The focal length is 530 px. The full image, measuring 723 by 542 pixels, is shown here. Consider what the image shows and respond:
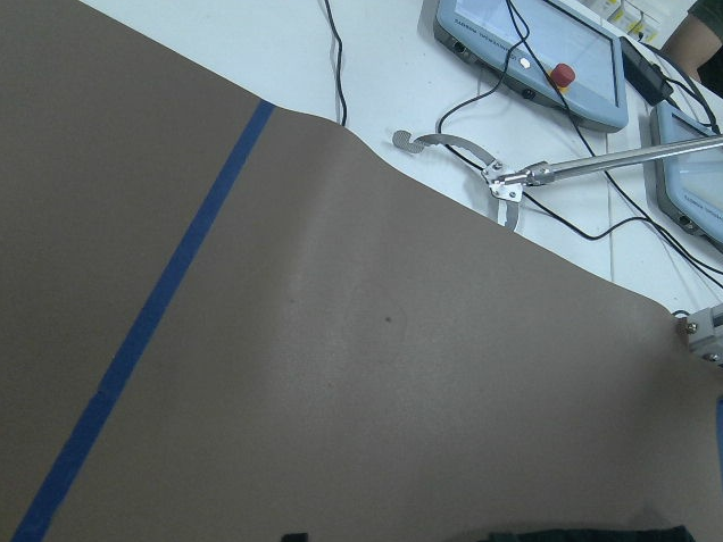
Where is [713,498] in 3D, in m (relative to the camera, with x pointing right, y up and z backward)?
(0.240, -0.155, -0.357)

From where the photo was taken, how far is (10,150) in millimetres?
266

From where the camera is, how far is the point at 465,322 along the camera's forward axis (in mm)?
337

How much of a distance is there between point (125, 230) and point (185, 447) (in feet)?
0.375

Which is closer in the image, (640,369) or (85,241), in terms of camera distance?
(85,241)

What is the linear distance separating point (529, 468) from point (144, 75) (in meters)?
0.328

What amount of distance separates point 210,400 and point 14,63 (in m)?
0.215

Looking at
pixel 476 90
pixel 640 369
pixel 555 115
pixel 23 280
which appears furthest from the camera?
pixel 555 115

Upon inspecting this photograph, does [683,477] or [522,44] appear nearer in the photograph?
[683,477]

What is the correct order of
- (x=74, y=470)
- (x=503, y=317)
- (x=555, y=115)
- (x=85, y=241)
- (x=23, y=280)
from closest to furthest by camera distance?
(x=74, y=470) → (x=23, y=280) → (x=85, y=241) → (x=503, y=317) → (x=555, y=115)

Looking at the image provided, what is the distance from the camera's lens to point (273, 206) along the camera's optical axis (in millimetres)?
317

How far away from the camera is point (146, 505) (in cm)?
22.1

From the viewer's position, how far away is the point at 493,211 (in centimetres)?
55.9

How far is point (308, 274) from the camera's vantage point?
30.5 centimetres

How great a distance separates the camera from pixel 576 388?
351 mm

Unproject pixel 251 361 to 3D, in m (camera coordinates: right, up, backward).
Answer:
(-0.056, -0.046, -0.268)

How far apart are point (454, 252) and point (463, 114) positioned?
0.314 metres

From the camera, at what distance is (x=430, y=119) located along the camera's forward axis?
58.8cm

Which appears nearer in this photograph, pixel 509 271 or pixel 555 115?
pixel 509 271

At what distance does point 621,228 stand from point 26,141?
61.5 centimetres

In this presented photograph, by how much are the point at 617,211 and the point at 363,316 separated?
48.5cm

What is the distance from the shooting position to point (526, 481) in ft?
0.992

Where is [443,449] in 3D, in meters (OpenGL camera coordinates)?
(0.045, -0.098, -0.290)
